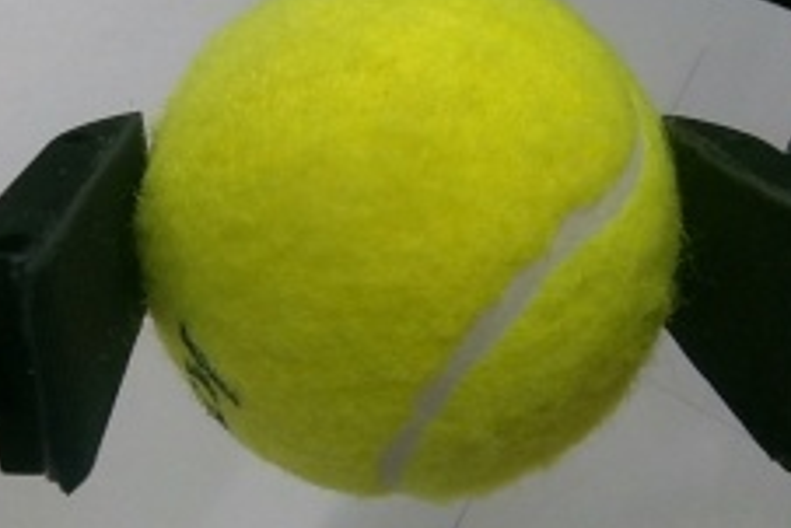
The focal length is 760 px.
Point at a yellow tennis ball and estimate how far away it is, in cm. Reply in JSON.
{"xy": [407, 204], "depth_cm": 7.9}
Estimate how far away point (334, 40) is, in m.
0.09
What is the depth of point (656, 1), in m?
0.38
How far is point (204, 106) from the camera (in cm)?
9.1
